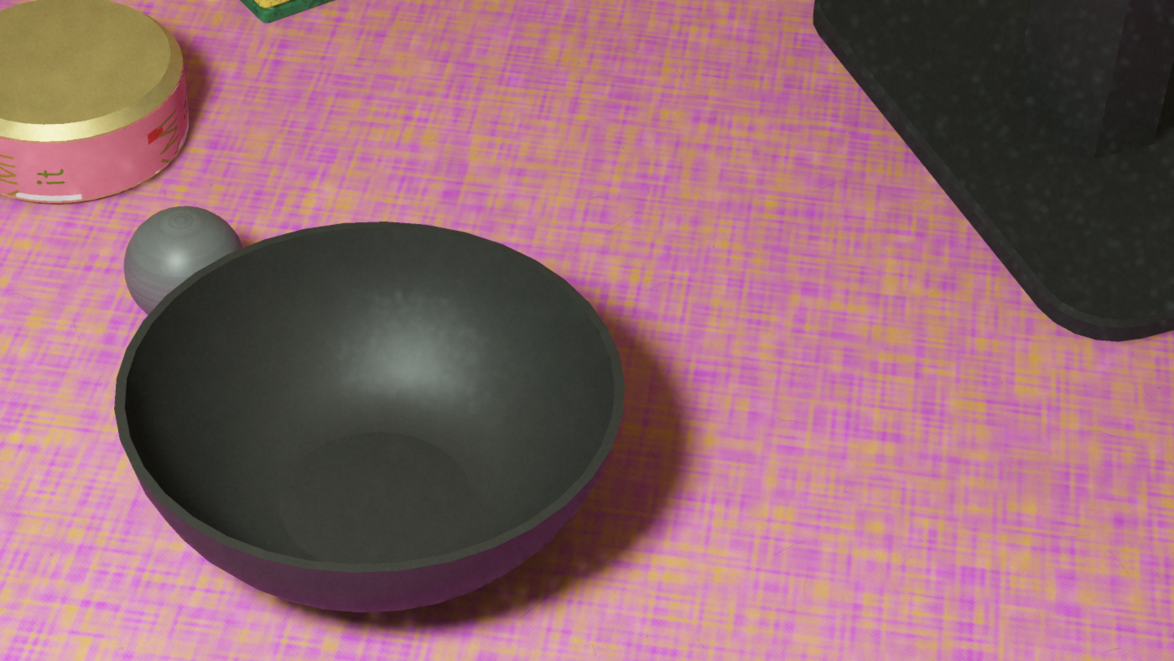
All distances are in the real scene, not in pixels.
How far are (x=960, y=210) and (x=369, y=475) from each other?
244 millimetres

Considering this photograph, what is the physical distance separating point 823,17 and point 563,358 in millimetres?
246

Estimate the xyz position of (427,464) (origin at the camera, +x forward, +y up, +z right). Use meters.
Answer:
(0.732, -0.042, -0.050)

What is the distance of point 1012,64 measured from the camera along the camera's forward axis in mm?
891

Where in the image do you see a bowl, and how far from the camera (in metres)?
(370,412), 0.747 metres

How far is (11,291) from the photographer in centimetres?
79.2

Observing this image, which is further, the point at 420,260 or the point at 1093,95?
the point at 1093,95

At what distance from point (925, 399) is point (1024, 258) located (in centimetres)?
7.3

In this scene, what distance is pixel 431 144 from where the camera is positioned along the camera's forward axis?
859mm

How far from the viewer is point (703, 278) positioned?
809 millimetres

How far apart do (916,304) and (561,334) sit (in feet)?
0.467

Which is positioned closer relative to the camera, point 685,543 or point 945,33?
point 685,543

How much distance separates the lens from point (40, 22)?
84.7cm

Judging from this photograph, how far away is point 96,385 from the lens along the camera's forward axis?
0.759m

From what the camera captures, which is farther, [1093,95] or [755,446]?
[1093,95]

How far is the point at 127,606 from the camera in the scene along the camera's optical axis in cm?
69.1

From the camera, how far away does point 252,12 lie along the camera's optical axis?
0.914 m

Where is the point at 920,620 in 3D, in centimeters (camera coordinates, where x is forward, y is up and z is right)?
(69.7, -8.6, 9.8)
